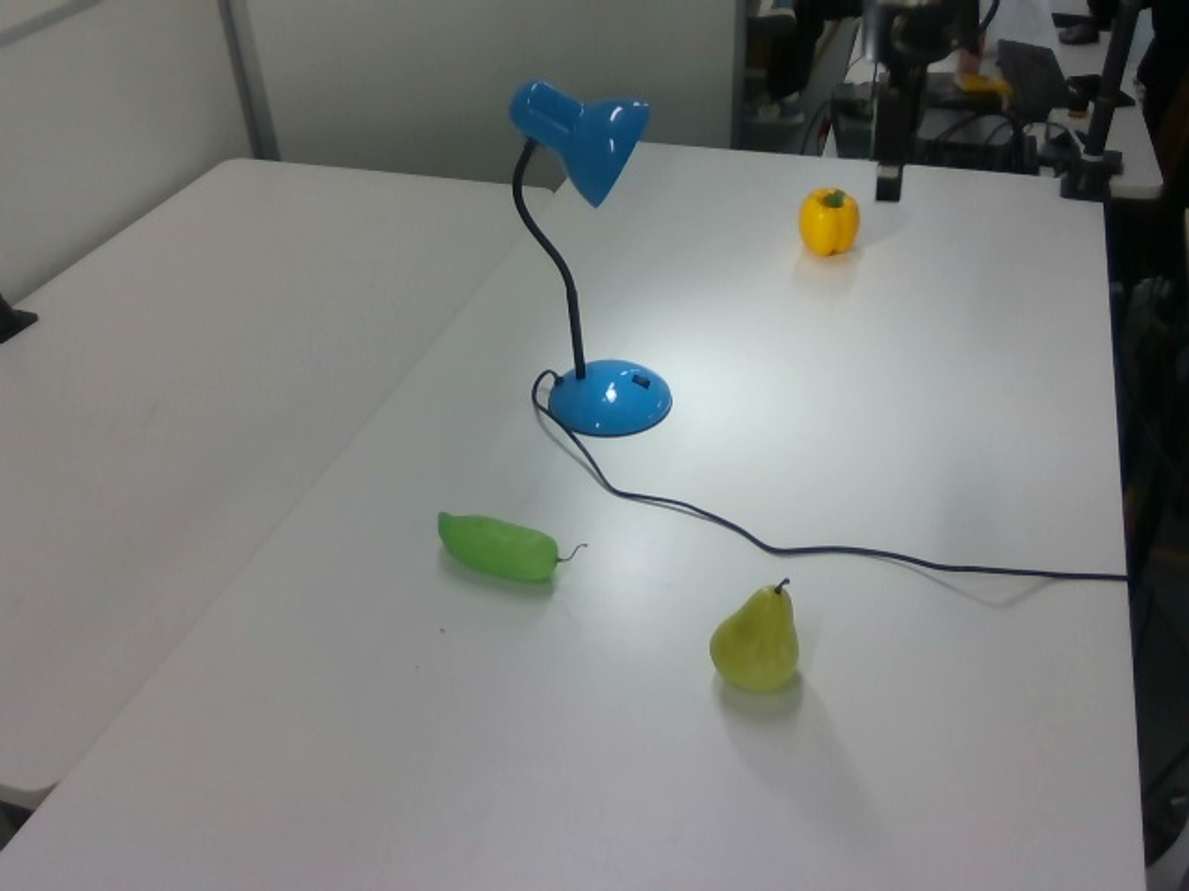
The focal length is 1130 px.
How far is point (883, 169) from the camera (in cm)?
97.4
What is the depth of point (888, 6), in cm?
94.6
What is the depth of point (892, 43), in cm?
93.2
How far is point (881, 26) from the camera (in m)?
0.931
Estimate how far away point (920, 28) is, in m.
0.921
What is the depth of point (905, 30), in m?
0.923
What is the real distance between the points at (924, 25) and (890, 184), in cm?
13.1
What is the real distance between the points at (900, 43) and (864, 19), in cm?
3.9
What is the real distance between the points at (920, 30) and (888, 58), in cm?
3.2
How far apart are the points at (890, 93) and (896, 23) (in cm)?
5.7
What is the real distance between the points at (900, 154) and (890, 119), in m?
0.030
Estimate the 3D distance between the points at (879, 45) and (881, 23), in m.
0.018
